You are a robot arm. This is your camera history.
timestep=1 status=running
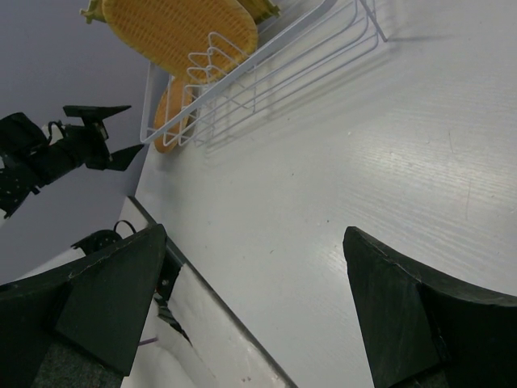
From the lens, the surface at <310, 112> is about 0.40 metres away.
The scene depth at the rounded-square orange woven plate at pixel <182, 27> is 0.47 metres.
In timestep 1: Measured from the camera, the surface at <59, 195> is 0.78 metres away.
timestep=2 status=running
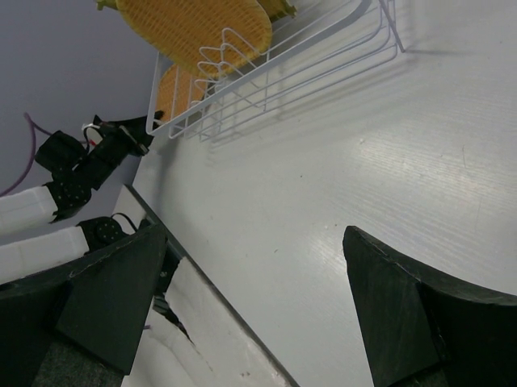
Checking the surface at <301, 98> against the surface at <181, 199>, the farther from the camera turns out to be the surface at <181, 199>.
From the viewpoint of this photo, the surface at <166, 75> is 0.70 metres away.
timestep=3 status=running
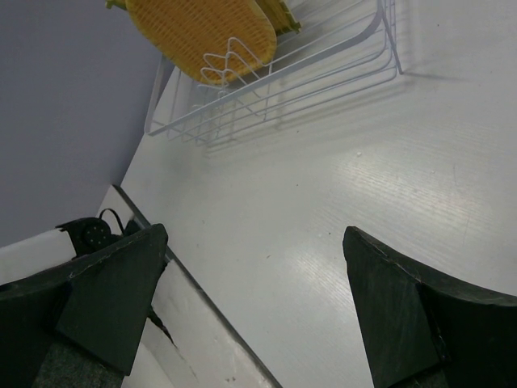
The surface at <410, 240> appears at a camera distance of 0.31 metres.
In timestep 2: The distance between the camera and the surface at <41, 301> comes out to 0.07 metres.
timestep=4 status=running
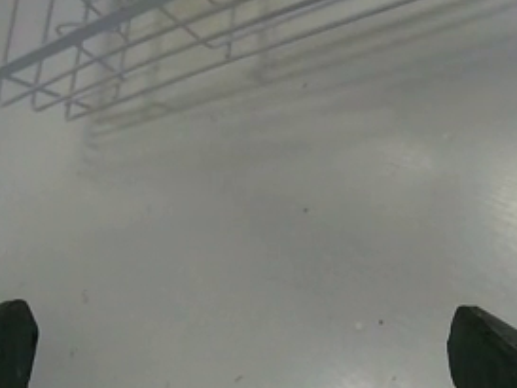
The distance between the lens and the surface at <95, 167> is 0.57 metres.
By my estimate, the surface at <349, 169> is 0.41 metres from the camera.
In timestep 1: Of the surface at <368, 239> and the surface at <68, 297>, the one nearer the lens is the surface at <68, 297>.
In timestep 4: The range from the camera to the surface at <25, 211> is 0.62 metres.
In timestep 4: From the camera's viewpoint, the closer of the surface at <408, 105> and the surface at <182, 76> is the surface at <408, 105>.
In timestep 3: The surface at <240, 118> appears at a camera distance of 0.54 metres.
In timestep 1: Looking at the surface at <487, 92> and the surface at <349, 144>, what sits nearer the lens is the surface at <487, 92>.
